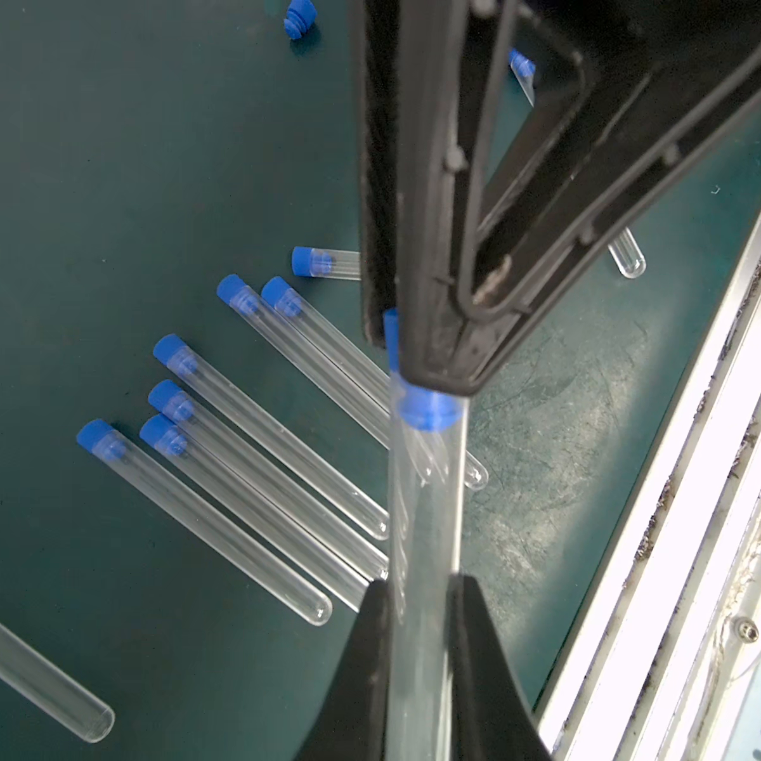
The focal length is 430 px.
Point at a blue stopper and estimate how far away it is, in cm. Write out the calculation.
Location: (169, 400)
Opposite edges: (154, 387), (190, 417)
Apparent size = sqrt((190 - 154)^2 + (417 - 387)^2) = 47 px
Real size ≈ 2.5 cm
Distance from the camera = focal length * real size / apparent size = 430 * 2.5 / 47 = 22.9 cm
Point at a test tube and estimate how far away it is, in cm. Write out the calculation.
Location: (136, 466)
Opposite edges: (84, 426), (328, 617)
Apparent size = sqrt((328 - 84)^2 + (617 - 426)^2) = 310 px
Real size ≈ 16.0 cm
Distance from the camera = focal length * real size / apparent size = 430 * 16.0 / 310 = 22.2 cm
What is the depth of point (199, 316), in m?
0.240
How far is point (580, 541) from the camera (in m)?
0.230
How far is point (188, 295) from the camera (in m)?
0.241
